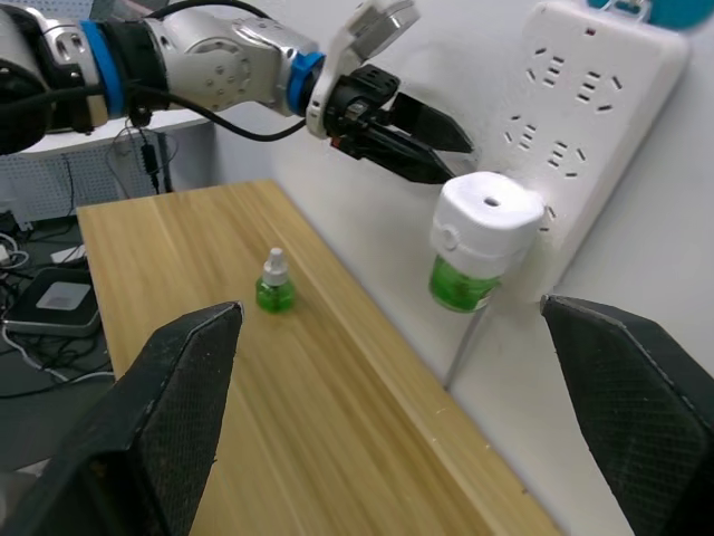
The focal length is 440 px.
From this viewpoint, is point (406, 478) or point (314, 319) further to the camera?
point (314, 319)

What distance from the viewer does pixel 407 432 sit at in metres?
0.427

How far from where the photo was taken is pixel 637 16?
231mm

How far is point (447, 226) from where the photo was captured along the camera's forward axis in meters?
0.271

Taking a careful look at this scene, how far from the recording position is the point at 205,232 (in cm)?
63.4

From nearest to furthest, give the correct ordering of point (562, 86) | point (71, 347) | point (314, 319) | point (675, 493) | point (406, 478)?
point (675, 493) → point (562, 86) → point (406, 478) → point (314, 319) → point (71, 347)

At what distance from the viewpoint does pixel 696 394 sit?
2.43 inches

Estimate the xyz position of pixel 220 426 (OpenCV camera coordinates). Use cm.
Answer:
(-2.7, 3.2, 8.7)

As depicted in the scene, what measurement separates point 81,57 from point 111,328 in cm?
30.9

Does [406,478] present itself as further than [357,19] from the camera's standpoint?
Yes

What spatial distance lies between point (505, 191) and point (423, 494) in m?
0.274

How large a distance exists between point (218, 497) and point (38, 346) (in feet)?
3.924

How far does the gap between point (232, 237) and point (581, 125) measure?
0.493 meters

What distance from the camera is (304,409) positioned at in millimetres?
429

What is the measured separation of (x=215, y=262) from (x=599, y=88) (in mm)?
482

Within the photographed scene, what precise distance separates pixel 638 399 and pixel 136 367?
0.081 meters

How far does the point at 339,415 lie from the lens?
0.429 metres

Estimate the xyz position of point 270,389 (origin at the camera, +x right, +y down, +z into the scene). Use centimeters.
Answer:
(-8.7, 12.6, 44.1)

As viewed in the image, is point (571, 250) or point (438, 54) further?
point (438, 54)

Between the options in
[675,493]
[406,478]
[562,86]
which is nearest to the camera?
[675,493]

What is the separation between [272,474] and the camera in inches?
14.71

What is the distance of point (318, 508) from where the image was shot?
1.174 feet

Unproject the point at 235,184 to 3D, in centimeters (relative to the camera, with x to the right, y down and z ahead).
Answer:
(-20.8, -13.8, 74.9)
